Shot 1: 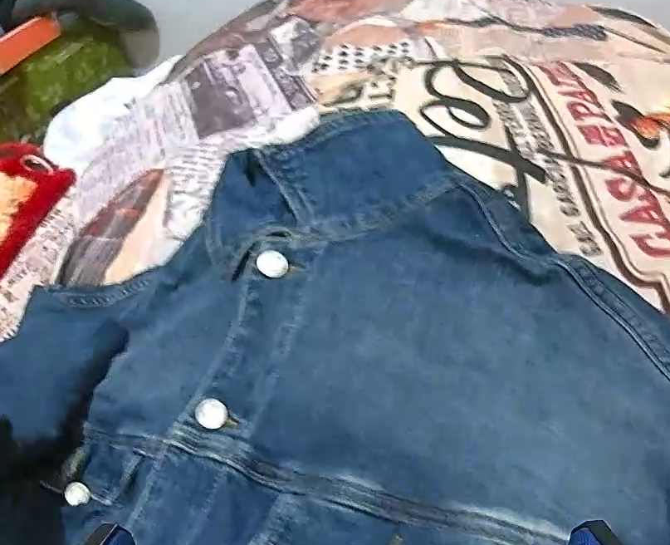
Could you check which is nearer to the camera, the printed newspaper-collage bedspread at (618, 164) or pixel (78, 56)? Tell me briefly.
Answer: Going with the printed newspaper-collage bedspread at (618, 164).
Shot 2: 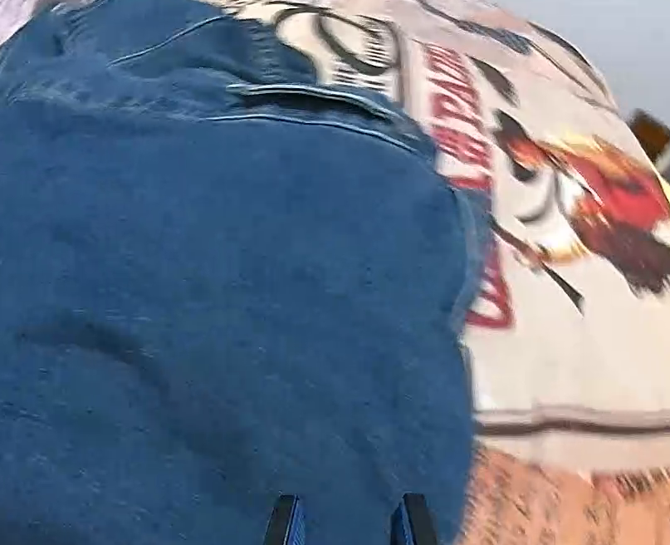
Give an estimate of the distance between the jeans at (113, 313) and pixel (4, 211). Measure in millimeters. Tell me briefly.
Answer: 80mm or so.
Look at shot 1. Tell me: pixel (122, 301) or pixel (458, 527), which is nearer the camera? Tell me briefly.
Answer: That would be pixel (458, 527).
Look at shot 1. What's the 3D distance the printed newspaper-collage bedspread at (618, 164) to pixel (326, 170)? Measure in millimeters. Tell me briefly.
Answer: Around 208mm, point to point.
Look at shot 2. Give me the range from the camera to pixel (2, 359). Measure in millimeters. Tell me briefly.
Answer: 142mm or so.
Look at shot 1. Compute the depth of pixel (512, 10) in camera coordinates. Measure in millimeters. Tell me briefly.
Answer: The depth is 594mm.
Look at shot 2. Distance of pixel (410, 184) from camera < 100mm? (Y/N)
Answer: N
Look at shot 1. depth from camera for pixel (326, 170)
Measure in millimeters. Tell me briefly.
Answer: Depth: 323mm.
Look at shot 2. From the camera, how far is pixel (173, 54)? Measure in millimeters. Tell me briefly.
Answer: Somewhere near 242mm.
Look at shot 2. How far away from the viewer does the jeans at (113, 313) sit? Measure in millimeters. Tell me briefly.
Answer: The camera is 156mm from the jeans at (113, 313).
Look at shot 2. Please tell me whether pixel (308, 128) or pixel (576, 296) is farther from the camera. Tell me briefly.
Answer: pixel (576, 296)
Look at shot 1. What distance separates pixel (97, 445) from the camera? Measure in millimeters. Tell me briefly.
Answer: Around 296mm.
